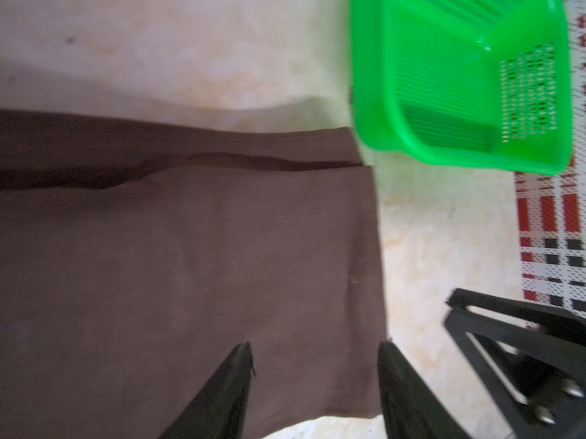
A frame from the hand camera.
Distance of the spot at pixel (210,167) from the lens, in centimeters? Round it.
20 cm

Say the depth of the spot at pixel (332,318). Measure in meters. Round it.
0.23 m

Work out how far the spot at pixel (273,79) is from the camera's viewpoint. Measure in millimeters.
265 mm

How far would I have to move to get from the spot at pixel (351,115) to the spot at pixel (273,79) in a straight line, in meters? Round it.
0.10 m

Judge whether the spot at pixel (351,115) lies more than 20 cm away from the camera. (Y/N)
Y

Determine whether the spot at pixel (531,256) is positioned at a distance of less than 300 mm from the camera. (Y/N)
N

